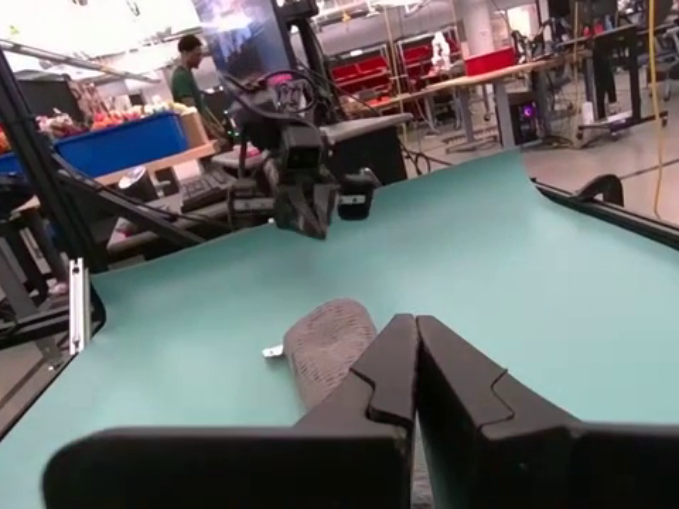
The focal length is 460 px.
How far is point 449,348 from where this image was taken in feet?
0.278

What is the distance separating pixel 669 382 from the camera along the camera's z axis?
0.339 metres

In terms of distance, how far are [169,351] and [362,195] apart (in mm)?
339

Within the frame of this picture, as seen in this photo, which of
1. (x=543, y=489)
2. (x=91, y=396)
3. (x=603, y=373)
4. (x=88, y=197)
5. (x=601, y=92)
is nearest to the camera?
(x=543, y=489)

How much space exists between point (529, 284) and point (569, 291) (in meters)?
0.051

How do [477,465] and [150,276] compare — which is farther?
[150,276]

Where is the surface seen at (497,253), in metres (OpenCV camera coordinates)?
(0.229, -0.001, 0.653)

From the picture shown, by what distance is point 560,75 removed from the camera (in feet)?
14.827

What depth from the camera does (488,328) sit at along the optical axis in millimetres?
481

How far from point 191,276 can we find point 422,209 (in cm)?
44.9

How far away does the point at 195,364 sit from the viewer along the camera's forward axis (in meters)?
0.580

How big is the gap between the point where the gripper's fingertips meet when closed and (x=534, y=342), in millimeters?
376

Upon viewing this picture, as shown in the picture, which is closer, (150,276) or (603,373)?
(603,373)

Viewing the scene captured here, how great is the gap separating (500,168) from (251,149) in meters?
0.499

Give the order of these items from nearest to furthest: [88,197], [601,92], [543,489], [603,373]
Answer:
[543,489] → [603,373] → [88,197] → [601,92]

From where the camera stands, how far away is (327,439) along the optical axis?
36 mm

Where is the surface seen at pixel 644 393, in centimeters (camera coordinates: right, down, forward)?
(23.4, 10.7, 33.6)

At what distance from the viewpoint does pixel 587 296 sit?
0.486 metres

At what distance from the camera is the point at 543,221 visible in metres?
0.721

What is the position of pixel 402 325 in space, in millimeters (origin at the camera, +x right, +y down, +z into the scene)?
(14, 15, 98)

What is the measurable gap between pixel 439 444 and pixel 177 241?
2.726ft

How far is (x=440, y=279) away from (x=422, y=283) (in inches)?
1.01

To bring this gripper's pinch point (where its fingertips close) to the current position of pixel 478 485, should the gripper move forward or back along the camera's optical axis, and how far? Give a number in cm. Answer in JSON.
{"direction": "back", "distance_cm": 4.7}

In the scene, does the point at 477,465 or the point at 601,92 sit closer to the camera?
the point at 477,465

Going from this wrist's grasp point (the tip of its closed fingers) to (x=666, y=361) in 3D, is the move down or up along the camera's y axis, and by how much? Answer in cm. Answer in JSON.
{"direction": "down", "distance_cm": 6.9}

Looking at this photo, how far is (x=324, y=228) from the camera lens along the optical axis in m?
0.607

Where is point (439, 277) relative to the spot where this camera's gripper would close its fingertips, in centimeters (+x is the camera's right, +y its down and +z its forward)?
(12.2, 1.3, 52.0)
